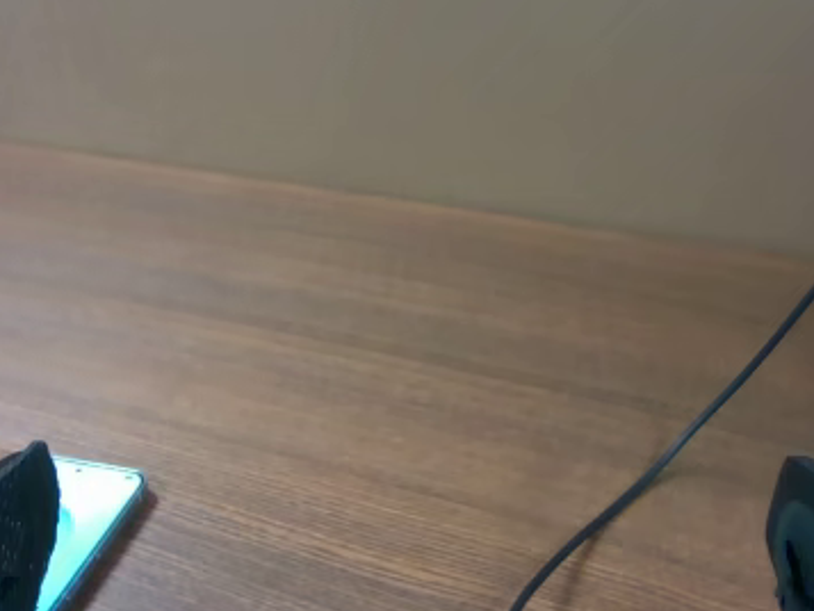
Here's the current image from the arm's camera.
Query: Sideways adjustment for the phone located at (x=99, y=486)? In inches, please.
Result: It comes to 5.6 inches left.
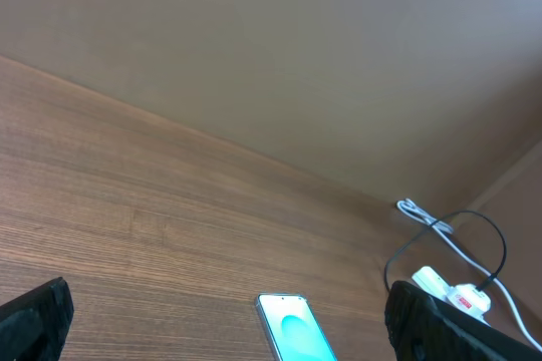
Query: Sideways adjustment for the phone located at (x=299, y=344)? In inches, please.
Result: It comes to 2.6 inches right.
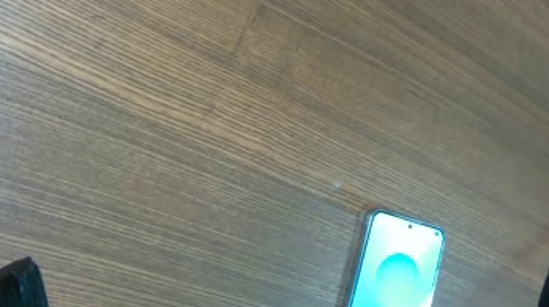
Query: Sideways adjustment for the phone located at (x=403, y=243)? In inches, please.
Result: It comes to 3.0 inches right.
